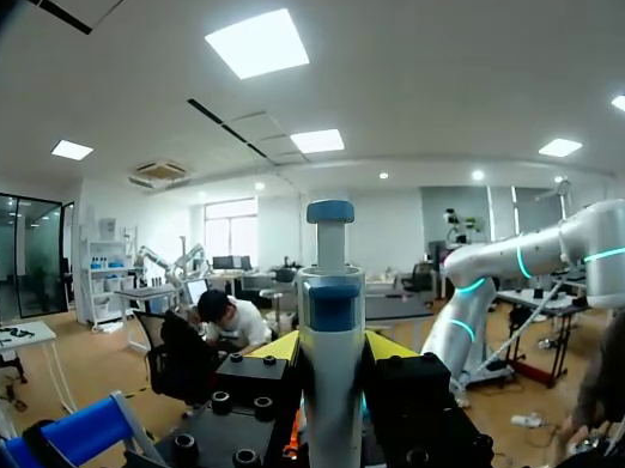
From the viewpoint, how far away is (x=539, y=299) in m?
1.506

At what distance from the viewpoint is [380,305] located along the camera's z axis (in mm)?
2030

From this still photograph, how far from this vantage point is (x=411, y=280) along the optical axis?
4.405 metres

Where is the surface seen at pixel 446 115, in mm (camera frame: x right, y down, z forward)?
(1431, -1312, 2285)

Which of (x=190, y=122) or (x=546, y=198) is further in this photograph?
(x=546, y=198)

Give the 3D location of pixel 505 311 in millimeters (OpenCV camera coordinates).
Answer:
(3431, 1393, 3428)

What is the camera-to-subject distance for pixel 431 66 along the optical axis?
154.7 cm

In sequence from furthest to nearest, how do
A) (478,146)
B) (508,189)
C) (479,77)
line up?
1. (508,189)
2. (478,146)
3. (479,77)

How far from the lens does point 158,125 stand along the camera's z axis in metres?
2.256

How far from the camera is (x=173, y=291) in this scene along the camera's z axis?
2830 millimetres

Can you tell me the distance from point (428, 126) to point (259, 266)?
4443 mm

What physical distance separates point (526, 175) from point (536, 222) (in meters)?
1.622

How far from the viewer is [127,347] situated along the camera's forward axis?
8.056 ft

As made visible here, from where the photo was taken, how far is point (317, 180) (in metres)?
4.619

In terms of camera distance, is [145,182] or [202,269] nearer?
[202,269]

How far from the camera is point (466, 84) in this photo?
1.675m

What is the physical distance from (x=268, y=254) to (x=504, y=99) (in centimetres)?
515.2

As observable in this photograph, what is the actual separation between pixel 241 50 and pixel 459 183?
4.937m

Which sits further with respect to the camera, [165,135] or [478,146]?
[478,146]

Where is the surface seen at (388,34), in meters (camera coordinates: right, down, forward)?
(0.481, -1.362, 1.270)

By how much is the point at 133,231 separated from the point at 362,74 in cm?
482.1

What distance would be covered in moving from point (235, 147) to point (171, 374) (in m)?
2.853

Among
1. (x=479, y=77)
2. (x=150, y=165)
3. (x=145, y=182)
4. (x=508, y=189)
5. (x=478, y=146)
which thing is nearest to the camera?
(x=479, y=77)
